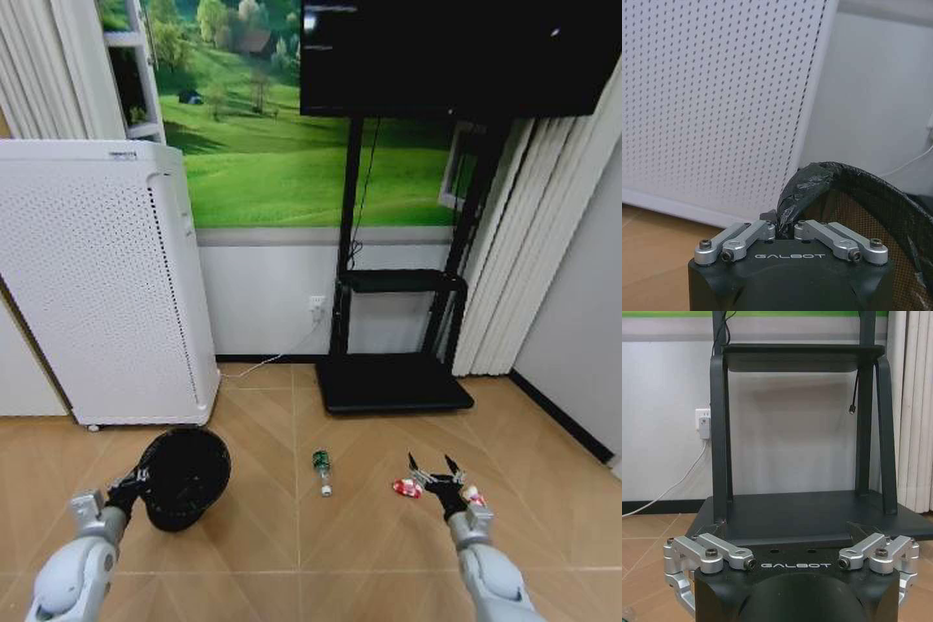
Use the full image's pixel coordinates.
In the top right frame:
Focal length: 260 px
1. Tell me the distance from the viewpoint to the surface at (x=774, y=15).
Roughly 49.4 cm from the viewpoint.
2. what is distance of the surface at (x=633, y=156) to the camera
It's about 62.7 cm away.
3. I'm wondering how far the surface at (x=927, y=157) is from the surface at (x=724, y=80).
They're about 91.8 cm apart.
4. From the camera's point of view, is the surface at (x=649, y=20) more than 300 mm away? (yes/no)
Yes
